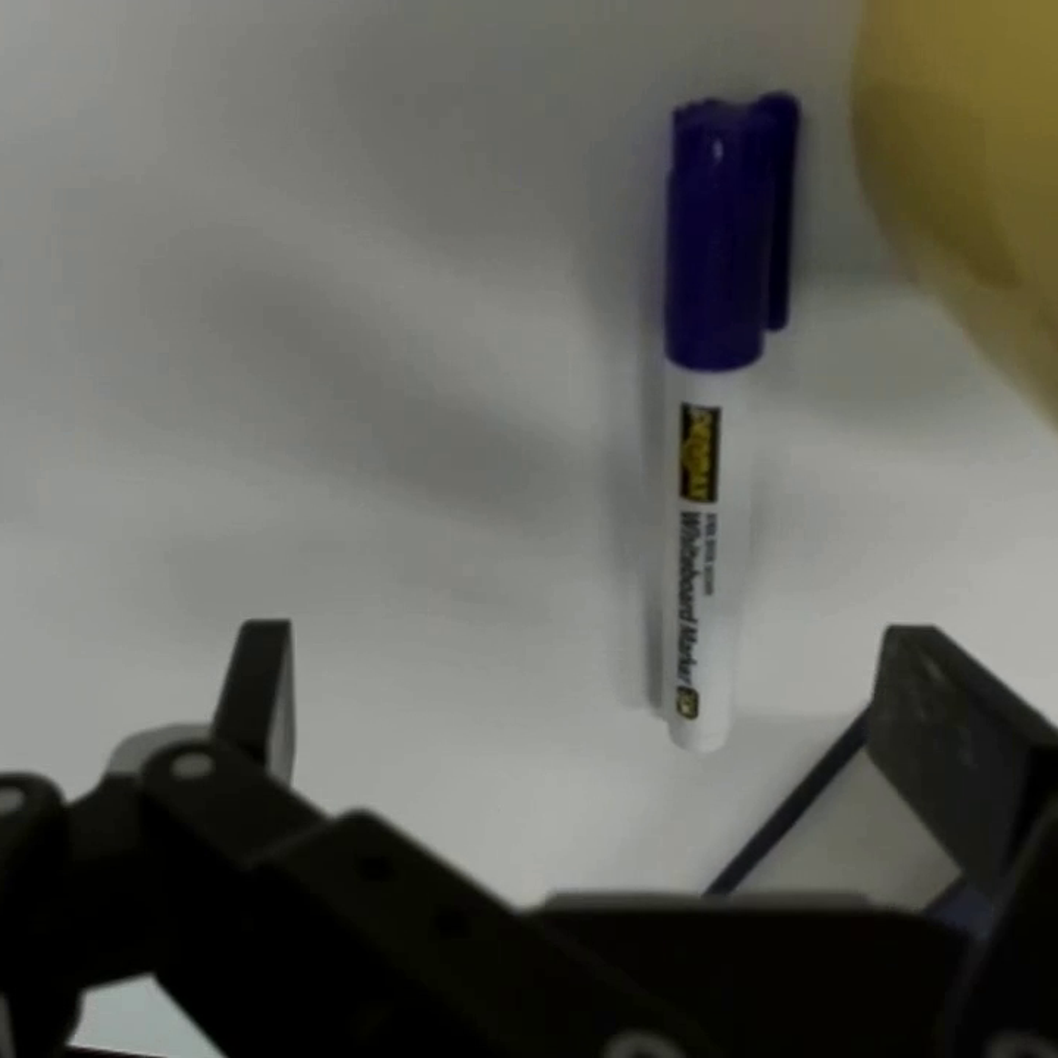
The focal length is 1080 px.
Q1. length the blue cap please
[1] 0.061 meters [2] 0.038 meters
A1. 2

